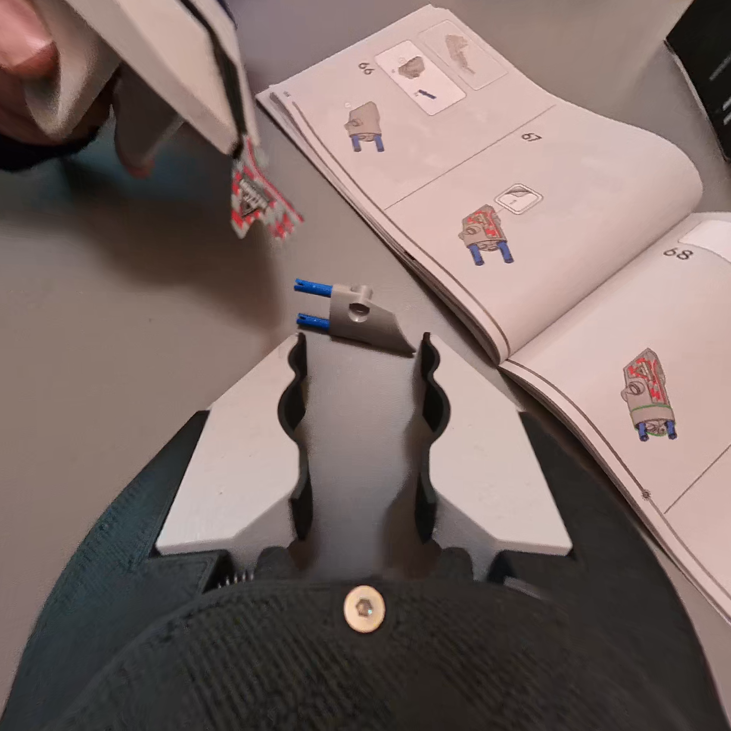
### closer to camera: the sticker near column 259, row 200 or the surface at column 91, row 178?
the sticker near column 259, row 200

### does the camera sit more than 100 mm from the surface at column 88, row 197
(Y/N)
Y

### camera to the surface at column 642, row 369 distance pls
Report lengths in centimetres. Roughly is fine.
13 cm

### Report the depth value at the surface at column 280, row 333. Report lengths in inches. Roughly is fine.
6 in

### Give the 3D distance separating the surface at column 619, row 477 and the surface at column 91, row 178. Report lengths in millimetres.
279 mm

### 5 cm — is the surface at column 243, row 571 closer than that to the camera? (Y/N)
N

